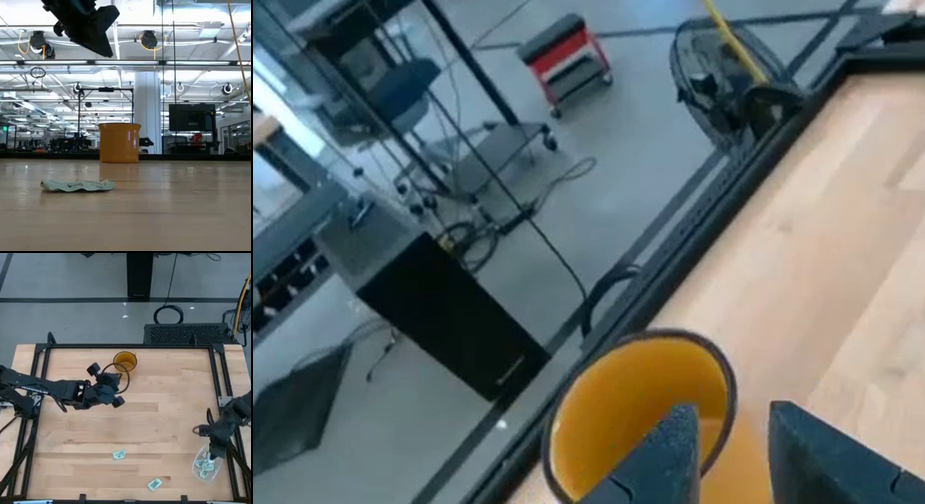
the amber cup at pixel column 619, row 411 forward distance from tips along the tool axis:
205 mm
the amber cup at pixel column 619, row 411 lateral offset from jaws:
45 mm left
